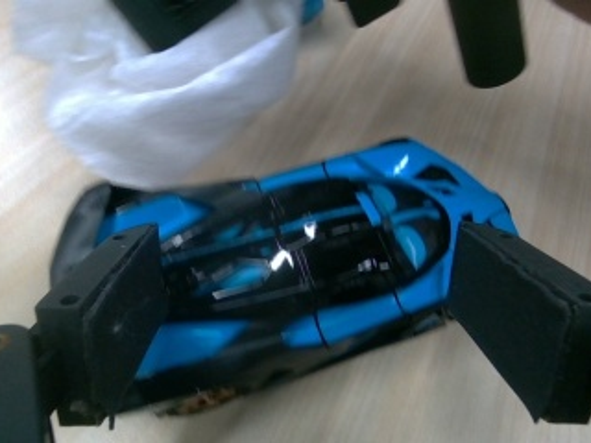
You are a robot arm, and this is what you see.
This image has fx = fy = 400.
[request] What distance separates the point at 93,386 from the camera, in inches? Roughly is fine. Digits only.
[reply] 2
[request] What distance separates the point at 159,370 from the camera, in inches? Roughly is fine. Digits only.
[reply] 3
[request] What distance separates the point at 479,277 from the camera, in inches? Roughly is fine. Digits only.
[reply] 3
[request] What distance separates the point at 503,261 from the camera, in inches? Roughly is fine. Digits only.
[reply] 3
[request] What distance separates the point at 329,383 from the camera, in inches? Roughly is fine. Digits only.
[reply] 5
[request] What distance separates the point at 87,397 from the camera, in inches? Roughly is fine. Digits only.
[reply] 2
